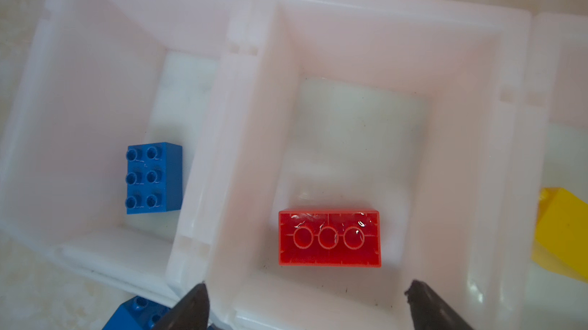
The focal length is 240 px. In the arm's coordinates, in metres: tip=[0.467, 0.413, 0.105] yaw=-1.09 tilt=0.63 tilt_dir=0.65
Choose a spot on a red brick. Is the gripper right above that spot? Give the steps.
Red brick: at (329, 238)
Where the gripper would land: (318, 265)
Error right in the picture ≈ 0.007 m
Error up in the picture ≈ 0.016 m
Picture right, in the arm's axes = (cos(yaw), sin(yaw)) = (cos(-1.09), sin(-1.09)) = (0.462, -0.887)
Picture up, in the arm's axes = (-sin(yaw), cos(yaw)) = (0.887, 0.462)
Move = error right · picture right + error up · picture up = 0.007 · (0.462, -0.887) + 0.016 · (0.887, 0.462) = (0.017, 0.001) m
Goal = tip + move = (0.467, 0.413) + (0.017, 0.001) = (0.484, 0.414) m
Length of the move = √(0.017² + 0.001²) = 0.017 m
Lined up (within 0.02 m)? 0.017 < 0.02, so yes
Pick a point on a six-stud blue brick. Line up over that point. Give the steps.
Six-stud blue brick: at (154, 177)
Where the gripper would land: (318, 265)
Error right in the picture ≈ -0.118 m
Error up in the picture ≈ 0.051 m
Picture right, in the arm's axes = (cos(yaw), sin(yaw)) = (cos(-1.09), sin(-1.09)) = (0.462, -0.887)
Picture up, in the arm's axes = (-sin(yaw), cos(yaw)) = (0.887, 0.462)
Move = error right · picture right + error up · picture up = -0.118 · (0.462, -0.887) + 0.051 · (0.887, 0.462) = (-0.009, 0.128) m
Goal = tip + move = (0.467, 0.413) + (-0.009, 0.128) = (0.458, 0.541) m
Length of the move = √((-0.009)² + 0.128²) = 0.128 m
Lined up already (within 0.02 m)? 0.128 ≥ 0.02, so no
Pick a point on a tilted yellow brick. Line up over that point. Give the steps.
Tilted yellow brick: at (580, 236)
Where the gripper would land: (318, 265)
Error right in the picture ≈ 0.140 m
Error up in the picture ≈ 0.020 m
Picture right, in the arm's axes = (cos(yaw), sin(yaw)) = (cos(-1.09), sin(-1.09)) = (0.462, -0.887)
Picture up, in the arm's axes = (-sin(yaw), cos(yaw)) = (0.887, 0.462)
Move = error right · picture right + error up · picture up = 0.140 · (0.462, -0.887) + 0.020 · (0.887, 0.462) = (0.082, -0.115) m
Goal = tip + move = (0.467, 0.413) + (0.082, -0.115) = (0.549, 0.298) m
Length of the move = √(0.082² + (-0.115)²) = 0.141 m
Lined up already (within 0.02 m)? 0.141 ≥ 0.02, so no
